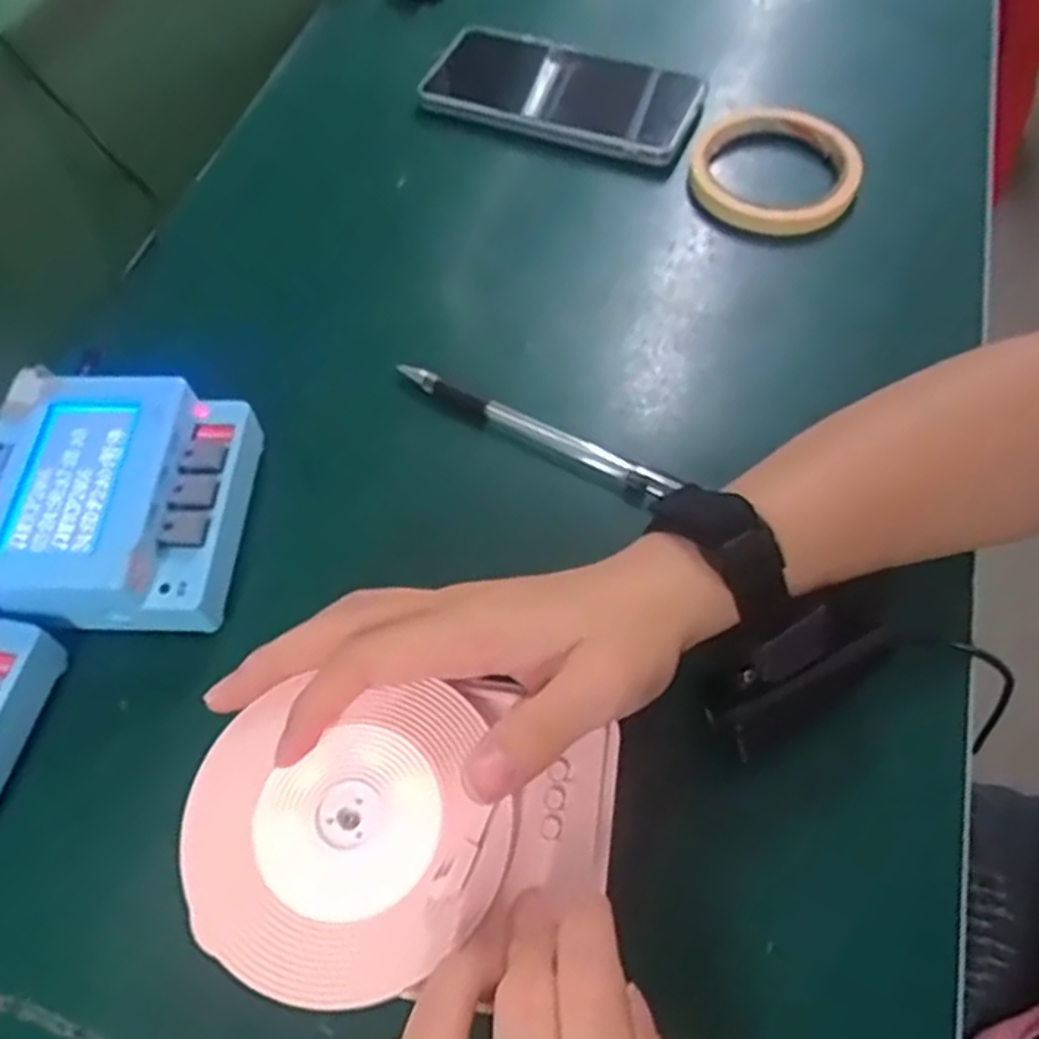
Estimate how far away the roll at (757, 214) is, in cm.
47.0
